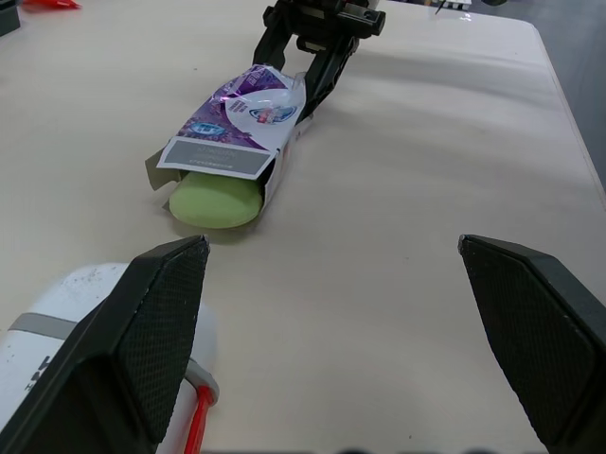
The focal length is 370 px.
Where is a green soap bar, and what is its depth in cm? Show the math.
Location: (204, 200)
Endpoints: (171, 196), (261, 208)
Size in the image = √((261 − 171)² + (208 − 196)²) = 91 px
Physical size ≈ 4.9 cm
Depth = focal length × physical size / size in the image = 370 × 4.9 / 91 = 19.9 cm
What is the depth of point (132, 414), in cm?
6.2
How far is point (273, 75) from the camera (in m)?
0.26
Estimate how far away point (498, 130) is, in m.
0.32
